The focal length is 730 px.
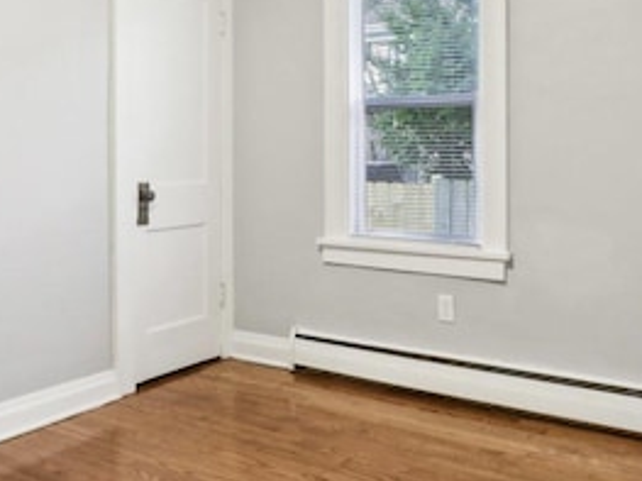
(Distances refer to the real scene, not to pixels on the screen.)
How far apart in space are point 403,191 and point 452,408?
109cm

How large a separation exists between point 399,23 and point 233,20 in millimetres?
1086

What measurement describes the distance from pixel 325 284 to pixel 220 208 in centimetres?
79

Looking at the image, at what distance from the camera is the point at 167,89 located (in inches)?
156

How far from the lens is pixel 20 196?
3398 mm

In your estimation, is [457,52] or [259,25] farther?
[259,25]

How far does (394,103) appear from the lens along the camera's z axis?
3756mm

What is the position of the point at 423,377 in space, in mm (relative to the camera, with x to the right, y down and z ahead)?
(517, 657, 3684)

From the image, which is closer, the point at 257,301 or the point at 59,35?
the point at 59,35

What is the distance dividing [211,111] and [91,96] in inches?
29.8

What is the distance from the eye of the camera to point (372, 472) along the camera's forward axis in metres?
2.91

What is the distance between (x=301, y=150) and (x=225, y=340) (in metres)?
1.22

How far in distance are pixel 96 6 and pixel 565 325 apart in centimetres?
269

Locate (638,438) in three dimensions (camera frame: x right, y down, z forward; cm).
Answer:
(134, 82, 309)

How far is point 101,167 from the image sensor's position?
372 centimetres

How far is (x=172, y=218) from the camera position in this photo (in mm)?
4058

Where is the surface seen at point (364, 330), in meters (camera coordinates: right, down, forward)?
(0.24, 0.46, 3.94)

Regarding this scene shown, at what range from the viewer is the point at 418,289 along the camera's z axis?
372cm

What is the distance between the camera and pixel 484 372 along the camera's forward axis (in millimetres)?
3507

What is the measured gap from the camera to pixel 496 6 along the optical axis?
3276 mm

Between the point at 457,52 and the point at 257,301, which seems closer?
the point at 457,52
